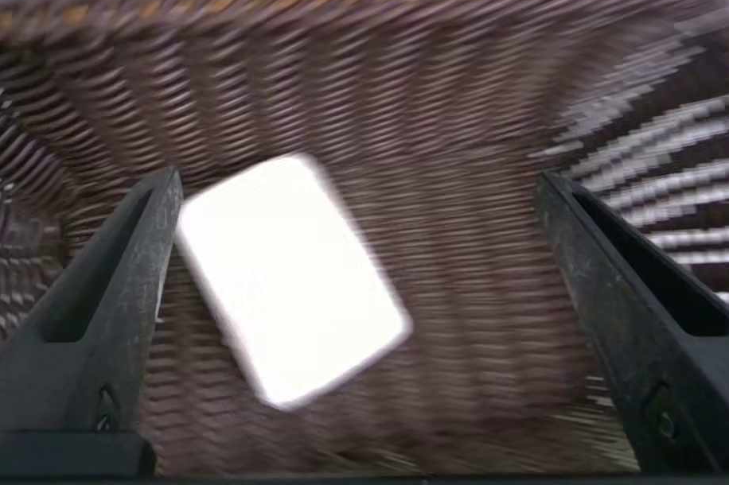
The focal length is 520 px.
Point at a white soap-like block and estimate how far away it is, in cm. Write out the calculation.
Location: (286, 279)
Edges: (231, 175), (347, 380)
Apparent span = sqrt((347 - 231)^2 + (380 - 175)^2) = 236 px
Physical span: about 9.1 cm
Distance from the camera = focal length * physical span / apparent span = 520 * 9.1 / 236 = 20.1 cm
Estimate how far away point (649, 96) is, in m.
0.20
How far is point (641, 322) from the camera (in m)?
0.08
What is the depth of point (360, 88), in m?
0.19
